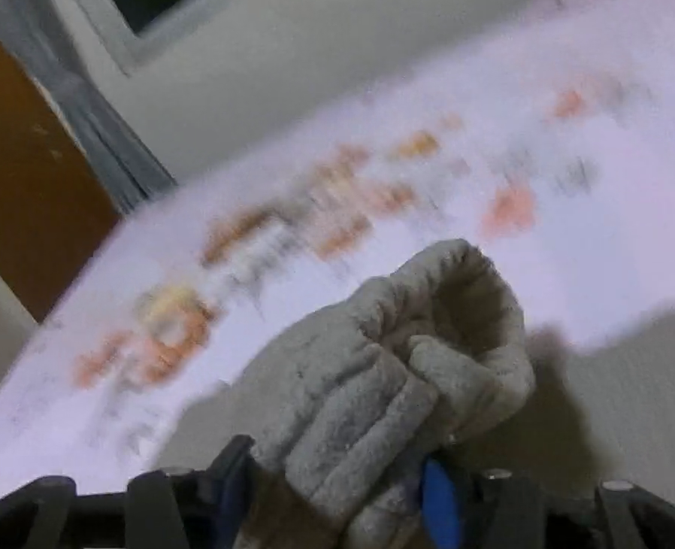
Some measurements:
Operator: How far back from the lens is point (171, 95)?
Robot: 76.0 in
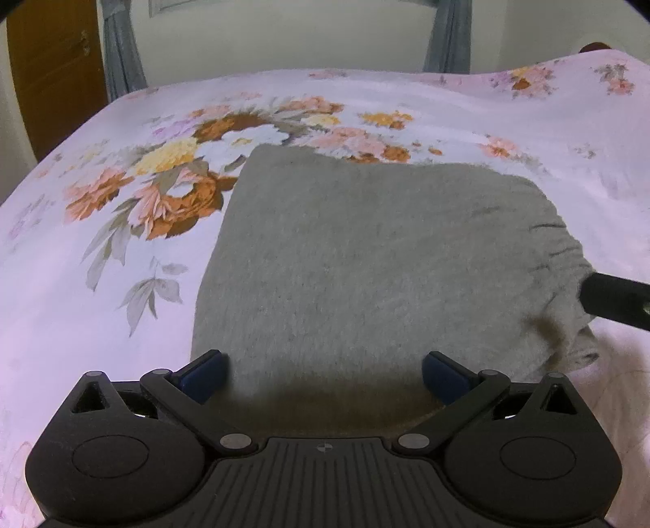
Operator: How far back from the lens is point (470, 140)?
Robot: 16.8 in
